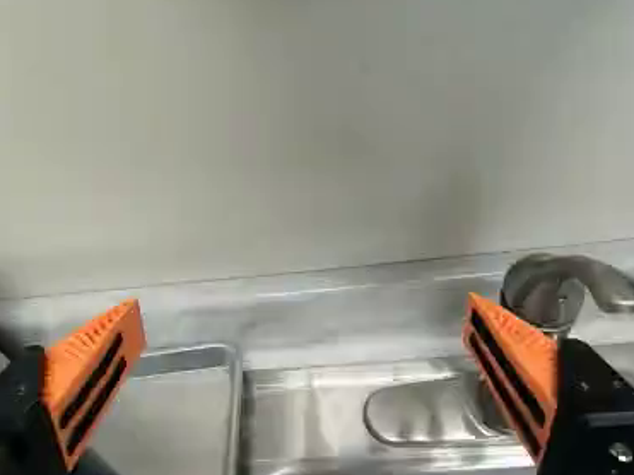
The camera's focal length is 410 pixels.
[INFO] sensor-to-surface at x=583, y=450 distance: 0.114 m
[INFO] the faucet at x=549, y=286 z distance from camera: 0.262 m
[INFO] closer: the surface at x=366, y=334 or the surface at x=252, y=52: The surface at x=252, y=52
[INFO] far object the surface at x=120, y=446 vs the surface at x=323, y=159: The surface at x=120, y=446
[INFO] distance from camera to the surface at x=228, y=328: 0.439 m
